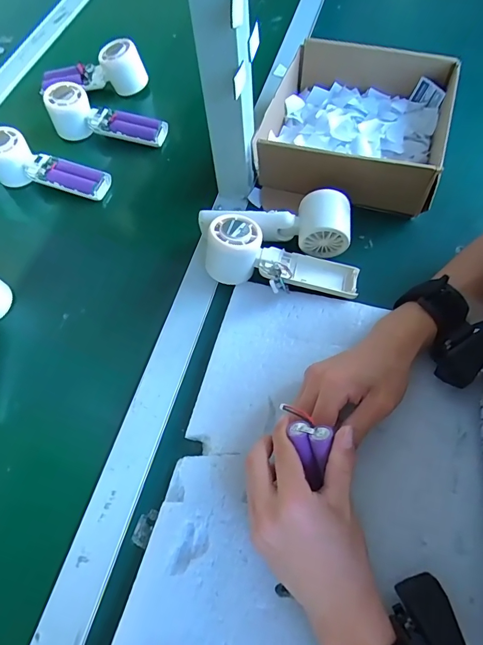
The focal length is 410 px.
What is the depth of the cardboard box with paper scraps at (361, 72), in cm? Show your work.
Endpoints: (255, 134), (449, 134)
True size: about 24.5 cm
Apparent size = 449 - 255 = 194 px
Depth = focal length * true size / apparent size = 410 * 24.5 / 194 = 51.8 cm
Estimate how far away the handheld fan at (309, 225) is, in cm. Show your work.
Endpoints: (198, 223), (350, 223)
True size: about 17.1 cm
Apparent size = 350 - 198 = 152 px
Depth = focal length * true size / apparent size = 410 * 17.1 / 152 = 46.1 cm
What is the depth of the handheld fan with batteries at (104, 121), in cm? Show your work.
Endpoints: (42, 94), (162, 145)
True size: about 18.3 cm
Apparent size = sqrt((162 - 42)^2 + (145 - 94)^2) = 130 px
Depth = focal length * true size / apparent size = 410 * 18.3 / 130 = 57.7 cm
